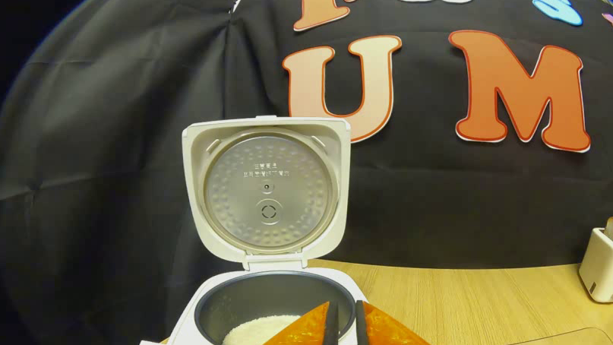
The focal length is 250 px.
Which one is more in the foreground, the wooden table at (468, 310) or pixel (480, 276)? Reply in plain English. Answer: The wooden table at (468, 310).
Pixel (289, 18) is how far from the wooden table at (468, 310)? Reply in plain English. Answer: Straight line: 1124 mm.
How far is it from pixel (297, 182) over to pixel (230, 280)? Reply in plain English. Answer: Approximately 207 mm.
